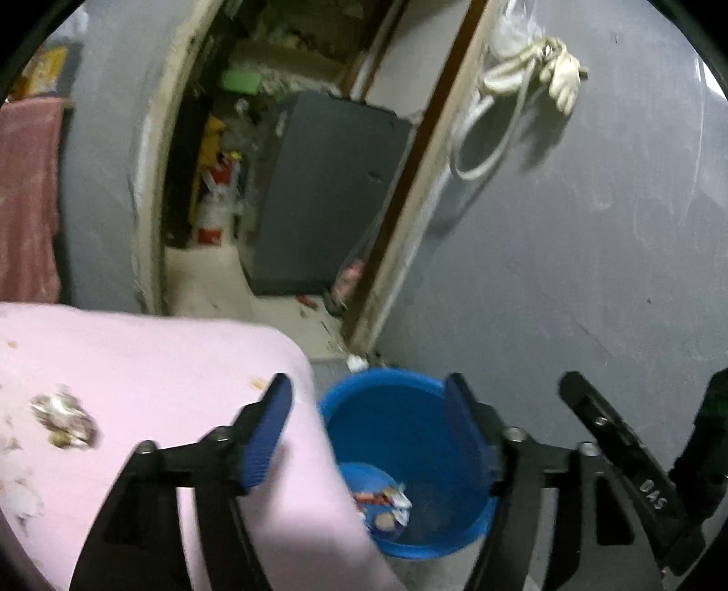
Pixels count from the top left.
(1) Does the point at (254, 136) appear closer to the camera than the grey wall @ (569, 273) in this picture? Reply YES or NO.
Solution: NO
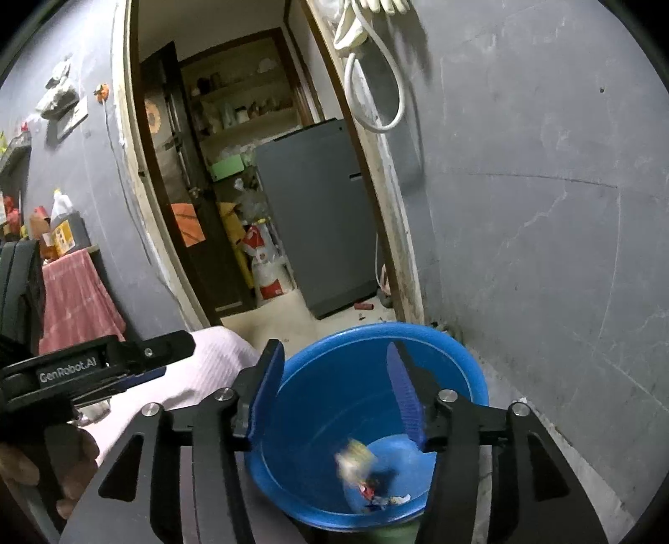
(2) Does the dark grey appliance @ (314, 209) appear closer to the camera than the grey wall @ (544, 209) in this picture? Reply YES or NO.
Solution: NO
